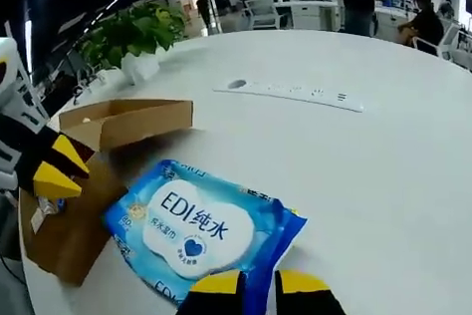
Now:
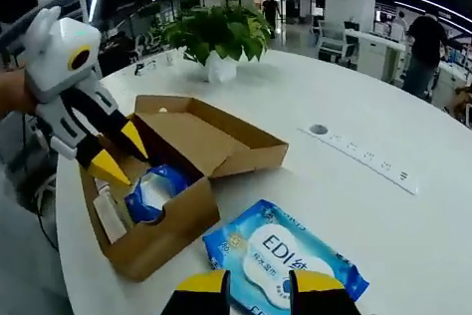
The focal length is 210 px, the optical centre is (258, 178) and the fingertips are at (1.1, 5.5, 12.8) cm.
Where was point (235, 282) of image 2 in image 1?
[139, 258]
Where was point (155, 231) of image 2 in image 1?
[63, 225]
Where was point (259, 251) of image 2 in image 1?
[157, 215]
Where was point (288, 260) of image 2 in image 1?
[188, 215]
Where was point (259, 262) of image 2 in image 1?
[157, 227]
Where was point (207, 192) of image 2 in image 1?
[103, 169]
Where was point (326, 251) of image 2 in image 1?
[235, 192]
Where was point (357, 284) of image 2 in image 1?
[286, 223]
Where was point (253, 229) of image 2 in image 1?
[152, 193]
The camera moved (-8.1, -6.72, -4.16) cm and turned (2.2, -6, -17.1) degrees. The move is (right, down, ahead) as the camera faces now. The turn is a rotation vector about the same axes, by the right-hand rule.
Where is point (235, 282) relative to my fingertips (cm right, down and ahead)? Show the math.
In image 1: (139, 258)
Lens distortion: too large to triangulate
Depth by eye ~ 20.5 cm
Right of the camera ~ -2.5 cm
Down from the camera ~ 11.1 cm
From the fingertips = (right, down, depth) - fingertips = (-2.5, 11.1, 20.5) - (1.1, 5.5, 12.8) = (-3.6, 5.6, 7.7) cm
Between the fingers? no
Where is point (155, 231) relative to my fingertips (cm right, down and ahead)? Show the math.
In image 1: (63, 225)
Lens distortion: too large to triangulate
Depth by eye ~ 21.2 cm
Right of the camera ~ -11.6 cm
Down from the camera ~ 6.0 cm
From the fingertips = (right, down, depth) - fingertips = (-11.6, 6.0, 21.2) - (1.1, 5.5, 12.8) = (-12.7, 0.5, 8.4) cm
Between the fingers? no
